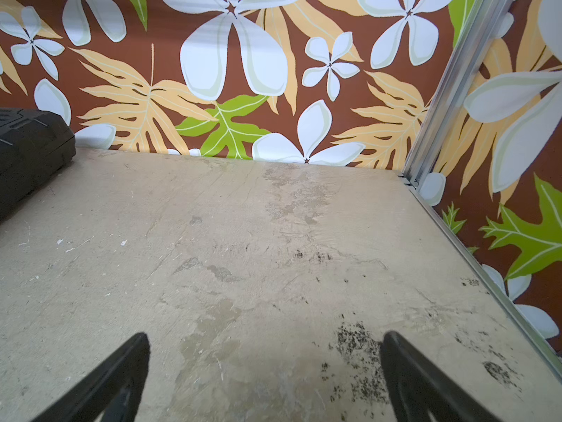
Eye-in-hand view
* **depth to the spot at pixel (x=432, y=160):** 19 inches
* **z offset the spot at pixel (x=214, y=186) from the spot at pixel (x=433, y=282):** 4 inches
* **the spot at pixel (x=40, y=87) observed depth:** 16 inches
* **estimated depth of the spot at pixel (x=451, y=296):** 10 inches
* **depth at the spot at pixel (x=442, y=197):** 18 inches
